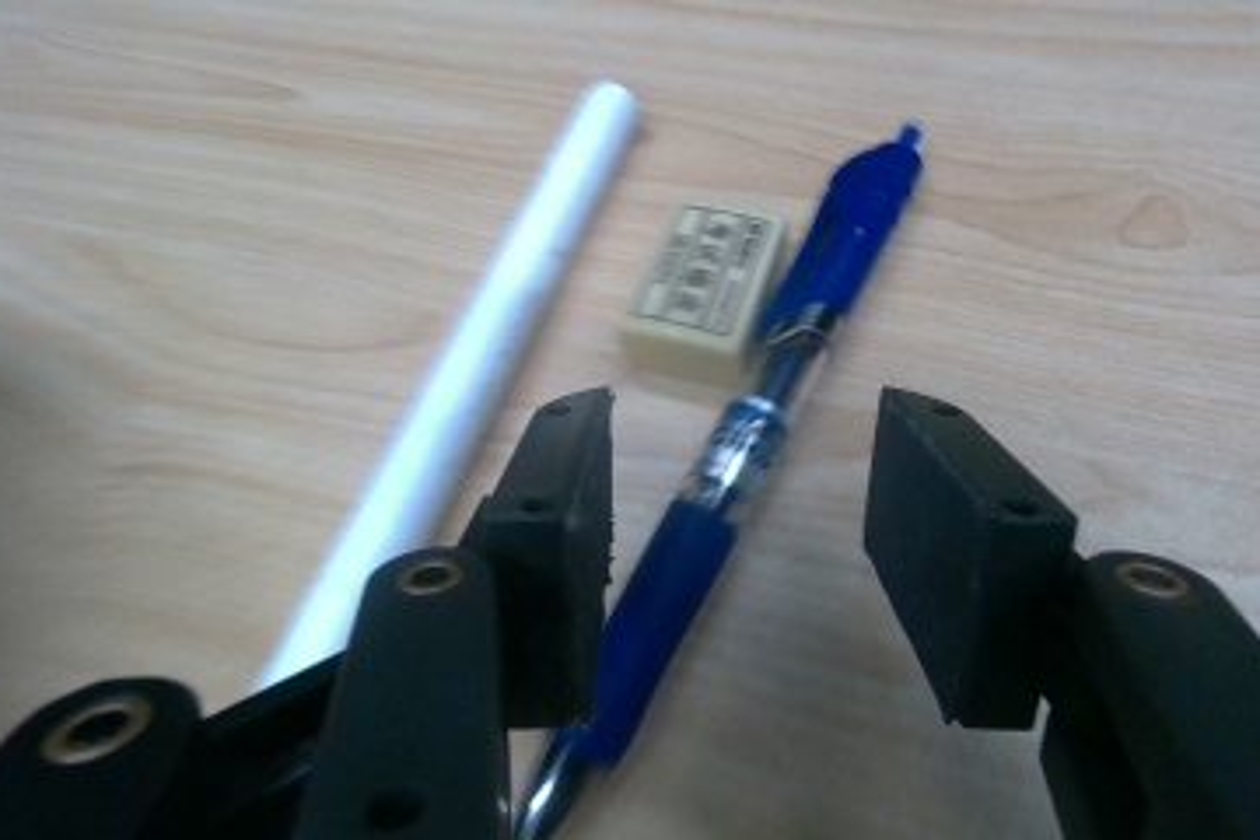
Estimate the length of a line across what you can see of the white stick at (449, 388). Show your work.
Physical size ~ 1.4 cm
Edge pixels: (423, 374), (491, 411)
Apparent size = sqrt((491 - 423)**2 + (411 - 374)**2) = 77 px
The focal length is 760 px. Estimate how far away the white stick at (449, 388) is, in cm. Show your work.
Depth = focal length * physical size / apparent size = 760 * 1.4 / 77 = 13.8 cm
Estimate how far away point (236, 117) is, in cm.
19.5
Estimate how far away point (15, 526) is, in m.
0.14
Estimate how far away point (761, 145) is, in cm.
16.8
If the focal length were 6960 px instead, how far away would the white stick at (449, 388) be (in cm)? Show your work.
Depth = focal length * physical size / apparent size = 6960 * 1.4 / 77 = 126.5 cm
